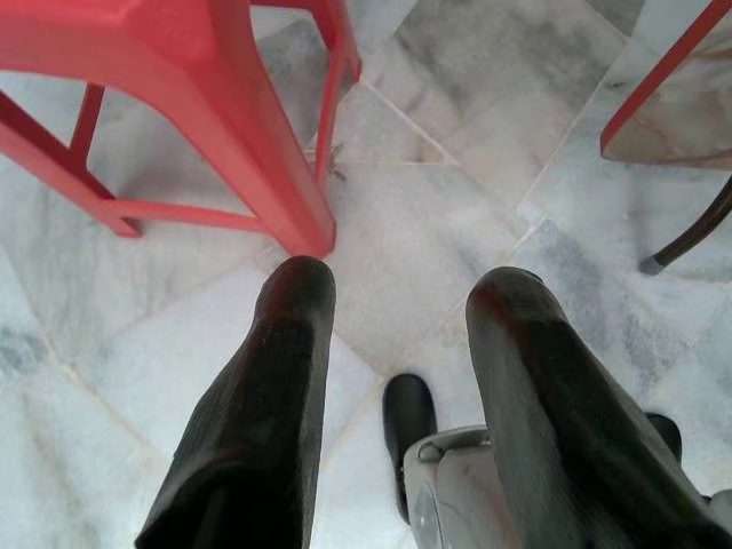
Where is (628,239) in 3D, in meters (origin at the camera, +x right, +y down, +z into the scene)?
(0.369, -0.048, 0.655)

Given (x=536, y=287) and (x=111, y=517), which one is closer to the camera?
(x=536, y=287)

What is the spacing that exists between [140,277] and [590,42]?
760 millimetres

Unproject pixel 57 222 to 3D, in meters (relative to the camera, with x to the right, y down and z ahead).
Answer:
(-0.461, -0.076, 0.690)

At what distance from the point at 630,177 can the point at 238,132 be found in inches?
22.59

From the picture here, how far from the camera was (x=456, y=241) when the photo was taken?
665mm

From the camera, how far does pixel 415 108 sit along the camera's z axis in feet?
2.311

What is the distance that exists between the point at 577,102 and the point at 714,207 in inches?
10.02

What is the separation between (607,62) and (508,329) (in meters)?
0.779

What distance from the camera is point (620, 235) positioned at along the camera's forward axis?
25.86 inches

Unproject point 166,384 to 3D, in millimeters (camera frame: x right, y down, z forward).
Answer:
(-279, 154, 644)

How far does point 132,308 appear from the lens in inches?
26.16

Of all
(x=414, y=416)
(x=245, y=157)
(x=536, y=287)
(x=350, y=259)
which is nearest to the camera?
(x=536, y=287)

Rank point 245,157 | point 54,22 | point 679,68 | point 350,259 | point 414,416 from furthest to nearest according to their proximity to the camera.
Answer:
1. point 350,259
2. point 414,416
3. point 245,157
4. point 679,68
5. point 54,22

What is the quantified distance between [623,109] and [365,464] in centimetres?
50.5

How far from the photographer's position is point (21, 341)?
0.666 metres

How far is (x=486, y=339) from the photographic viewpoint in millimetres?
93

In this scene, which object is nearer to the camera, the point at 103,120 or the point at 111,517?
the point at 111,517

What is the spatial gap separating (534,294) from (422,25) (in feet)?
2.472

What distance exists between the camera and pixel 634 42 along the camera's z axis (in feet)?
2.302

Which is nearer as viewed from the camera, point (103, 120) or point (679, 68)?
point (679, 68)

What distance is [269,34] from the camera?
0.721 meters

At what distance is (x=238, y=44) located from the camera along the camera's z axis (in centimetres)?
30.8
